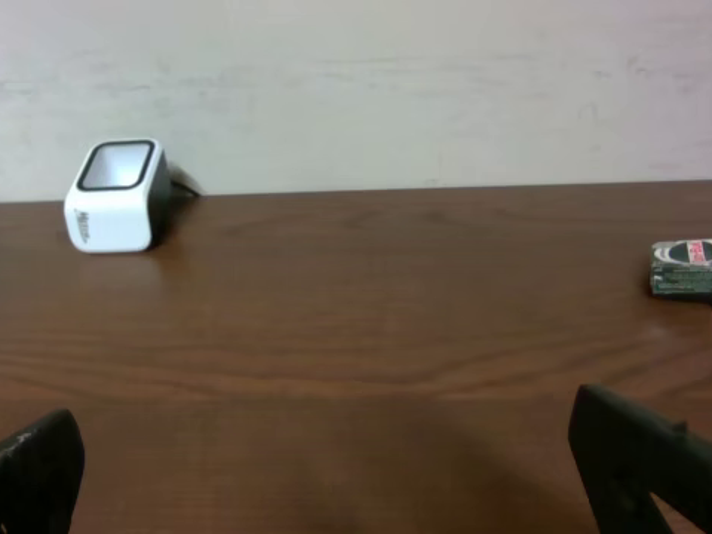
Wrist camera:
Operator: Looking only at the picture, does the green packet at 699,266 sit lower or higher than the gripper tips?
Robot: higher
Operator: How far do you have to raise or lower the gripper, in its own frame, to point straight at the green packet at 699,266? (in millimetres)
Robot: 81 millimetres down
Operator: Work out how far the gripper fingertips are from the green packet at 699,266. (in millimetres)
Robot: roughly 403 millimetres
